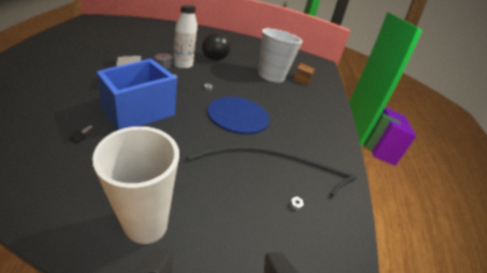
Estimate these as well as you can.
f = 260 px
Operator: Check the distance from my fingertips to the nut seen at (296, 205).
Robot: The gap is 18.4 centimetres.
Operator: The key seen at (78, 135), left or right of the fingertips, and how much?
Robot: 20.0 centimetres to the left to line up with the key seen at (78, 135).
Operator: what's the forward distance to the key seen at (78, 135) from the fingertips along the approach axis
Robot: The key seen at (78, 135): 19.1 centimetres.
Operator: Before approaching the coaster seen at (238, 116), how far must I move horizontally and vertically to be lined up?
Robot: 2.9 centimetres to the right and 13.8 centimetres up should do it.
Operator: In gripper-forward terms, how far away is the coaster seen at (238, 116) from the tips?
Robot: Approx. 27.6 centimetres.
